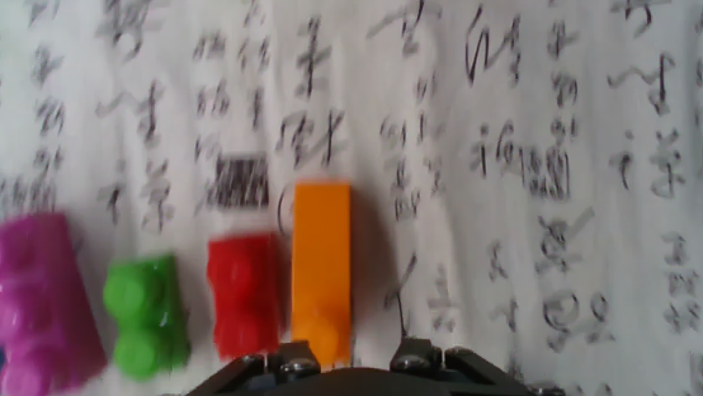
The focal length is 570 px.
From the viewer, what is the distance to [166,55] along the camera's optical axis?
34.3cm

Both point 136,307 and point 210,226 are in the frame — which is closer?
point 136,307

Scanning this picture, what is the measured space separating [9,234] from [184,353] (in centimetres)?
11.2

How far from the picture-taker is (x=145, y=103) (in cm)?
34.4

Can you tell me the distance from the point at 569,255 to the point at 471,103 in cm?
11.2

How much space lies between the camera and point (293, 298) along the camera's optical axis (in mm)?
306

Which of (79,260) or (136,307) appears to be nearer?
(136,307)

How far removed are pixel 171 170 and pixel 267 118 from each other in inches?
2.54

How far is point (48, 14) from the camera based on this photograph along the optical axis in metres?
0.34

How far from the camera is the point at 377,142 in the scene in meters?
0.35

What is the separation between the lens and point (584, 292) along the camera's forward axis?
0.35m

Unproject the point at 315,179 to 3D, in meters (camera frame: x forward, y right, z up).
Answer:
(0.347, -0.022, 0.011)

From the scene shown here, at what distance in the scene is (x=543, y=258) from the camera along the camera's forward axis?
35.2 cm

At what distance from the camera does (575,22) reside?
1.149 feet

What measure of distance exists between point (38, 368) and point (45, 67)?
0.560 ft

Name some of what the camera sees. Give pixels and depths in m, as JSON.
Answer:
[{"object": "green block", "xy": [146, 316], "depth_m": 0.311}, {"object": "pink block", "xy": [29, 303], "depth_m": 0.291}]

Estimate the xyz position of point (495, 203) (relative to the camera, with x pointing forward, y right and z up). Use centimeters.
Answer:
(35.1, 8.9, -0.3)
